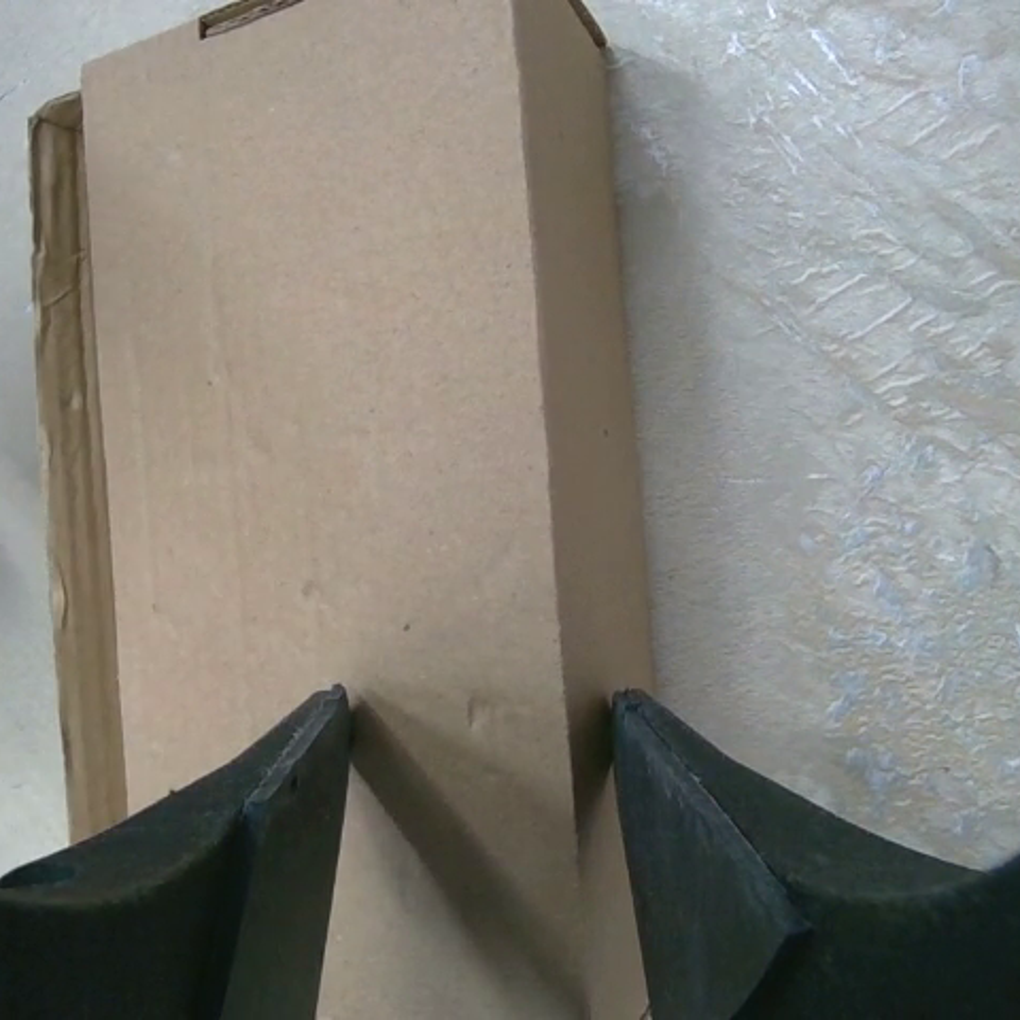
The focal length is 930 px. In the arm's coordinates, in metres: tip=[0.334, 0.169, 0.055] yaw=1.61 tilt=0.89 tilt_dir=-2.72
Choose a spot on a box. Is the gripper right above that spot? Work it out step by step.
Box: at (336, 413)
Going straight down, the gripper lands at: (483, 685)
Offset right in the picture ≈ -0.022 m
Offset up in the picture ≈ 0.044 m
Picture right, in the arm's axes = (cos(yaw), sin(yaw)) = (cos(1.61), sin(1.61)) = (-0.039, 0.999)
Picture up, in the arm's axes = (-sin(yaw), cos(yaw)) = (-0.999, -0.039)
Move = offset right · picture right + offset up · picture up = -0.022 · (-0.039, 0.999) + 0.044 · (-0.999, -0.039) = (-0.043, -0.024) m
Target = tip + move = (0.334, 0.169) + (-0.043, -0.024) = (0.291, 0.145) m
Length of the move = √((-0.043)² + (-0.024)²) = 0.049 m
Lined up (within 0.02 m)? 0.049 ≥ 0.02, so no
